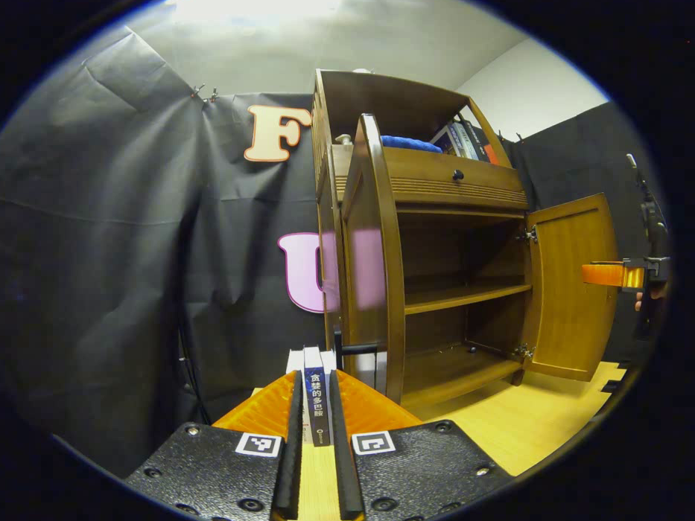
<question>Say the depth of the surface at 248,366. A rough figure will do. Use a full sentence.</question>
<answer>The photo places the surface at 248,366 at a depth of 66 centimetres.</answer>
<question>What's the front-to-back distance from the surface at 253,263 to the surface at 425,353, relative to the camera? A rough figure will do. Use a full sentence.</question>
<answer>The depth of the surface at 425,353 exceeds that of the surface at 253,263 by 11 centimetres.</answer>
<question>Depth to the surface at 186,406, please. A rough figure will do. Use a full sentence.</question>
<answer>Measured from the camera, the surface at 186,406 is 43 centimetres away.</answer>
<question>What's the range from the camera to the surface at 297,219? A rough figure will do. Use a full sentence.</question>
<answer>The estimated depth of the surface at 297,219 from the camera is 77 centimetres.</answer>
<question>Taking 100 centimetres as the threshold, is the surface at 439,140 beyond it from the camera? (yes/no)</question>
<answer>no</answer>
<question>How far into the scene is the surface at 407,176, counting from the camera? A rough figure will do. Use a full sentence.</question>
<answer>The photo places the surface at 407,176 at a depth of 44 centimetres.</answer>
